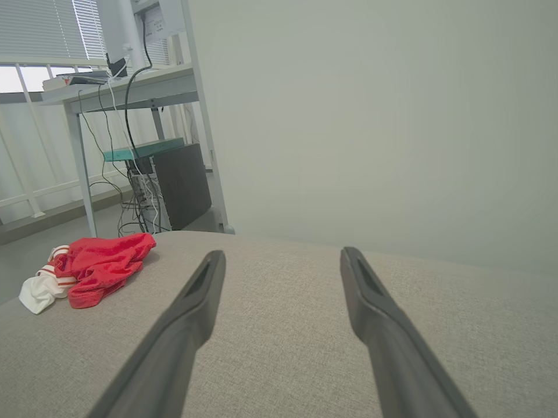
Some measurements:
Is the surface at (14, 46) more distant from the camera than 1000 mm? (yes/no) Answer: yes
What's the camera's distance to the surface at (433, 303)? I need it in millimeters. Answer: 319 mm
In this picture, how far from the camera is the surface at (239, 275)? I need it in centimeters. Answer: 41.9 cm
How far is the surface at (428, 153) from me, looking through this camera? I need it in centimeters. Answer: 64.6 cm
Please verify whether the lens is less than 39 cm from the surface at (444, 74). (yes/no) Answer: no
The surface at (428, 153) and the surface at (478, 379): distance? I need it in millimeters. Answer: 527 mm
